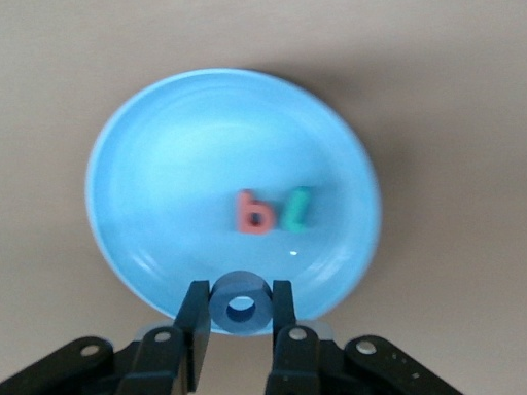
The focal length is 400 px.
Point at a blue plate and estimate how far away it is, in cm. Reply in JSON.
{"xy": [207, 135], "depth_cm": 27.0}
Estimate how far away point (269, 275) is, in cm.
29.9
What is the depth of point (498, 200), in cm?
27.3
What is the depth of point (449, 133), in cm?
26.2
